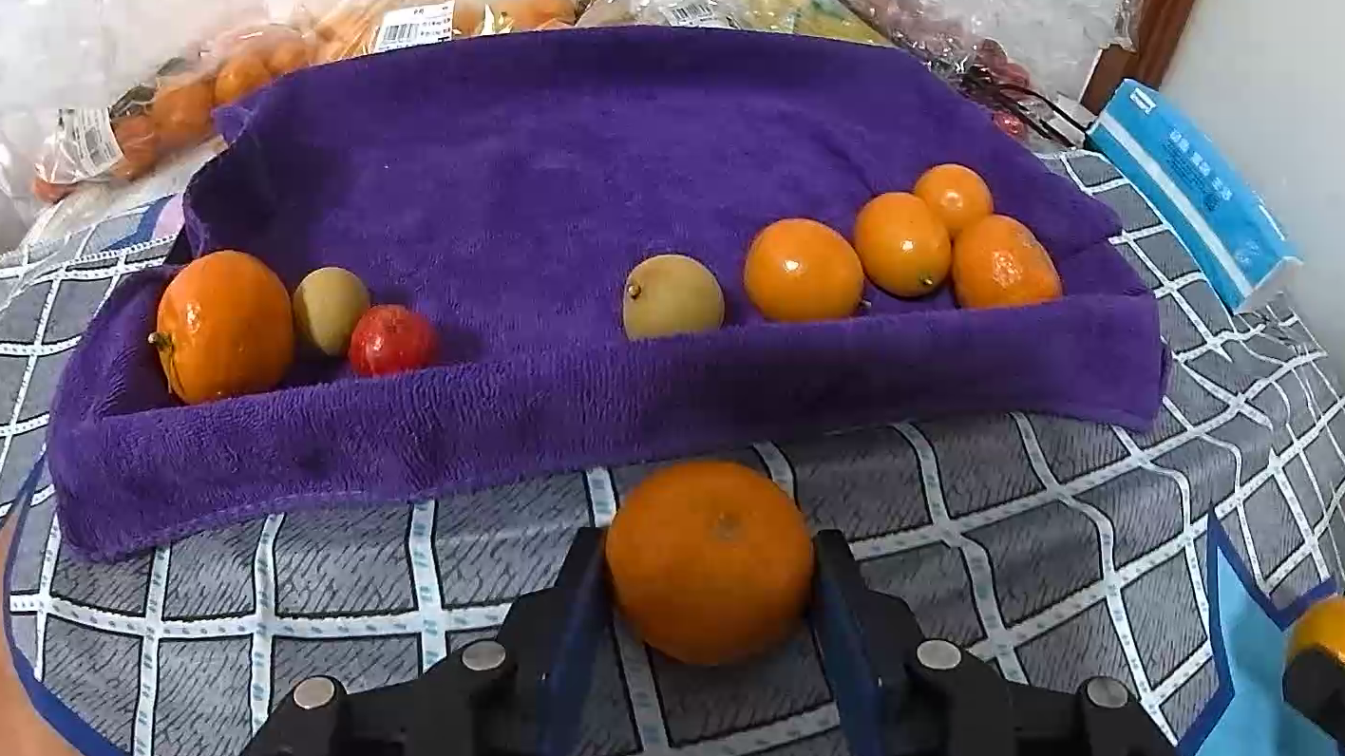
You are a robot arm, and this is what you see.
> Would the red fruit at (393, 341) need to be nudged right or left to be horizontally centred in the image?
[A] left
[B] right
B
> To bring the large orange at (711, 559) to the red fruit at (393, 341), should the robot move it toward the left or the right side of the image?
[A] left
[B] right
A
> Which way in the image, up or down, should the robot move the purple towel tray at (548, 403) to put it at the large orange at (711, 559)?
[A] up
[B] down
B
> Does the large orange at (711, 559) come in narrower than 1.8 cm?
[A] Yes
[B] No
B
